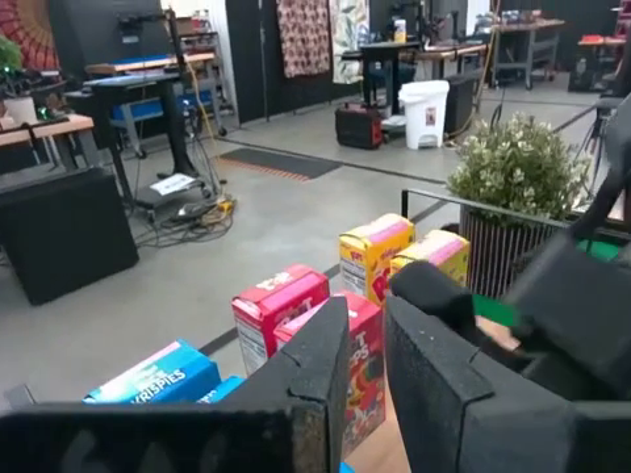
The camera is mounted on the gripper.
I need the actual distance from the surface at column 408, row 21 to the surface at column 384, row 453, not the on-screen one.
4.43 m
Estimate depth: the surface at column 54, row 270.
2.25 m
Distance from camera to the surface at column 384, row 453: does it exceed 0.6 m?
no
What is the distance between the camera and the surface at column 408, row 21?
4.07 m
